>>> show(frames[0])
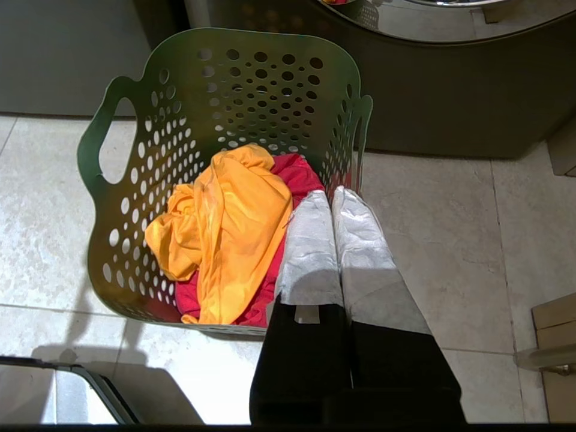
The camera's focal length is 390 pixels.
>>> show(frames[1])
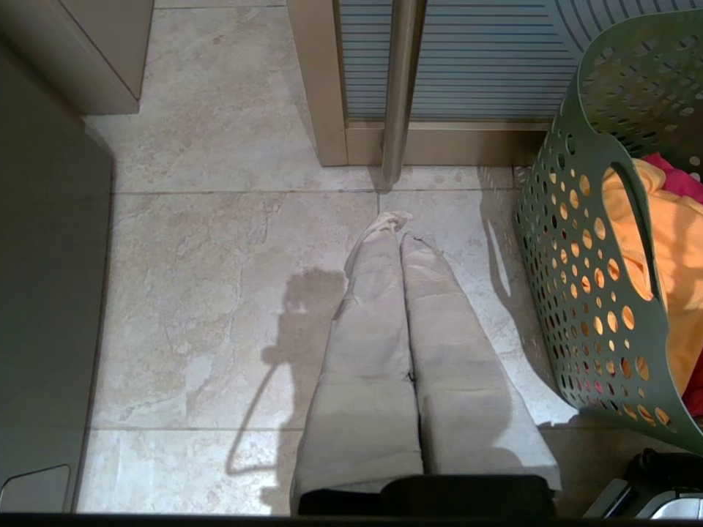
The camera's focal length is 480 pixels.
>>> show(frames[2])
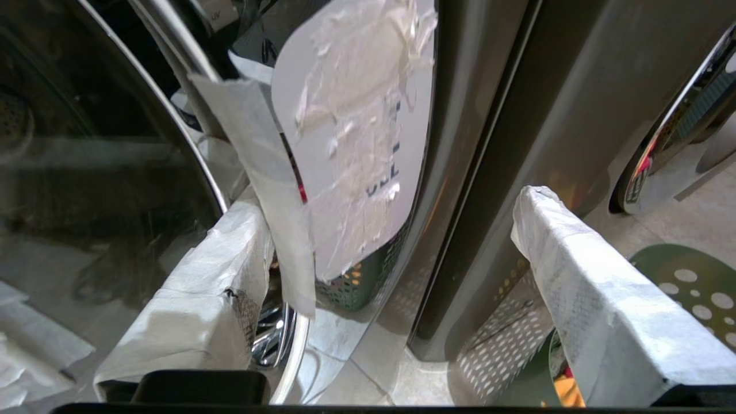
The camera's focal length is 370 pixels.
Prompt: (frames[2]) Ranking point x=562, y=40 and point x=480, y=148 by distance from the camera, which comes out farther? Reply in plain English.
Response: Point x=480, y=148.

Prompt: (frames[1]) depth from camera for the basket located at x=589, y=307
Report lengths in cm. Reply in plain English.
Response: I'd estimate 43.4cm.

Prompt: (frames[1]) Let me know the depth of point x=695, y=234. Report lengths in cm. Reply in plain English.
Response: It's about 48.5cm away.

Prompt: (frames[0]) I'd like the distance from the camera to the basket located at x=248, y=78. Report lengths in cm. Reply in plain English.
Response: Roughly 58.4cm.

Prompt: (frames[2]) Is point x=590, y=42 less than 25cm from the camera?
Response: Yes

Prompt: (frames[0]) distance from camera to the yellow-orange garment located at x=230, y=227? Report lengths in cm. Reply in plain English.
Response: 55.8cm or so.

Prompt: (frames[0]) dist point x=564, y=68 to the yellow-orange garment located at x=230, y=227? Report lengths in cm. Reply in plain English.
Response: I'd say 55.1cm.

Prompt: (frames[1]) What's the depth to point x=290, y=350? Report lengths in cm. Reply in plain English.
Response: Somewhere near 65.8cm.

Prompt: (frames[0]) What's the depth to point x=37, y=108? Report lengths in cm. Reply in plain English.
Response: Point x=37, y=108 sits about 78.2cm away.

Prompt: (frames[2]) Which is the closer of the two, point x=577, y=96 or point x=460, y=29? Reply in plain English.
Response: That would be point x=460, y=29.

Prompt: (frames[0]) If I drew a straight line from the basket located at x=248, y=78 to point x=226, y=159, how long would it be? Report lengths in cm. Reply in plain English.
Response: It's about 12.6cm.

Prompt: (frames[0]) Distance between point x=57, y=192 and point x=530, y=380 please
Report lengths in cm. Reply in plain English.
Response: Best guess: 92.3cm.

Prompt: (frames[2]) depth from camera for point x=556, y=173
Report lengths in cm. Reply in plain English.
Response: I'd estimate 26.3cm.

